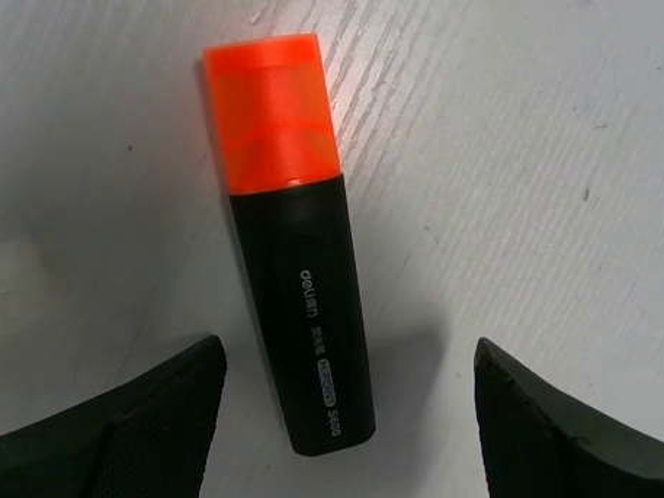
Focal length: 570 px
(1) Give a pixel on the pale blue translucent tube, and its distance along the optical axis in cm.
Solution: I can't answer that: there isn't a pale blue translucent tube in the photo.
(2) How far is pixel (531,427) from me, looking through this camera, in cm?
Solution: Approximately 9.2 centimetres
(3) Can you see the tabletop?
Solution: Yes
